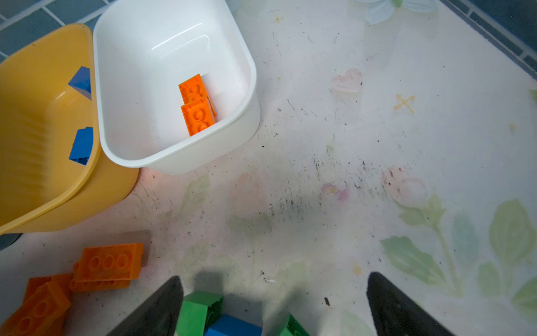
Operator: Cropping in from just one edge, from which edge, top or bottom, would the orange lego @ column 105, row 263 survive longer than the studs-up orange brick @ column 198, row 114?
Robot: top
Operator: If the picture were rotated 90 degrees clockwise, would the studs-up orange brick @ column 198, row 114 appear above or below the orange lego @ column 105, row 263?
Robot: below
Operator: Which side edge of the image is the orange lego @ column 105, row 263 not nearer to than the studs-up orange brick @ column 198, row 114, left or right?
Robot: right
